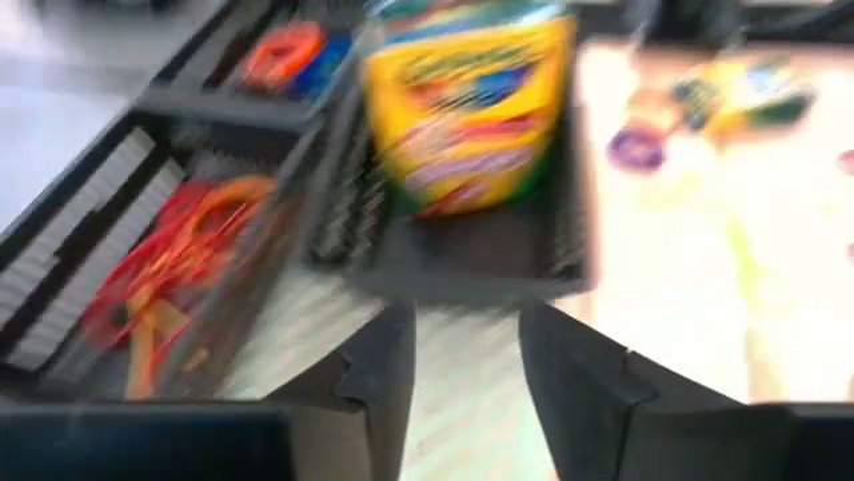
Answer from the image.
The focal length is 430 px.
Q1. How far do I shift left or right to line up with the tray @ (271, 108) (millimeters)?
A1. 90 to the left

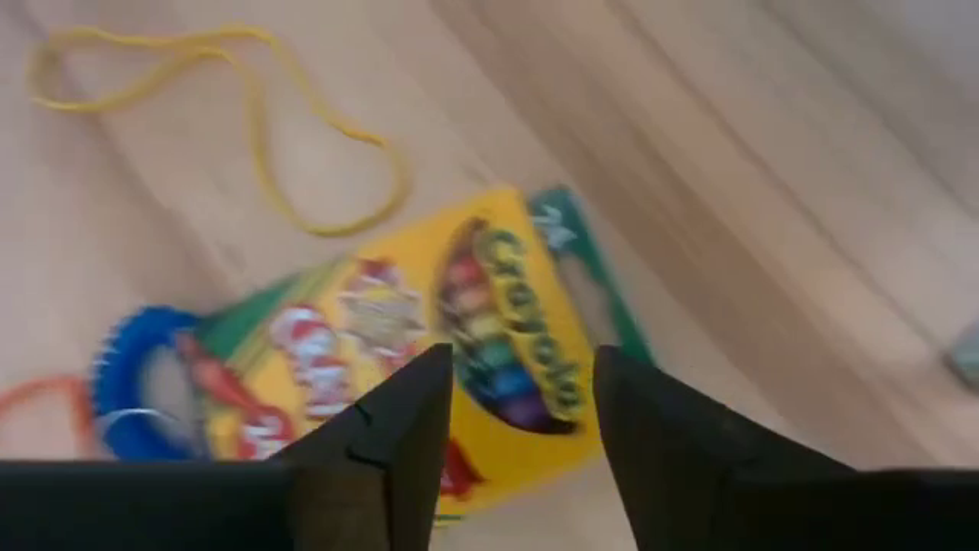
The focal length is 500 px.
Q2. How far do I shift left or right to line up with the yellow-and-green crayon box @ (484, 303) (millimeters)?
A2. 11 to the left

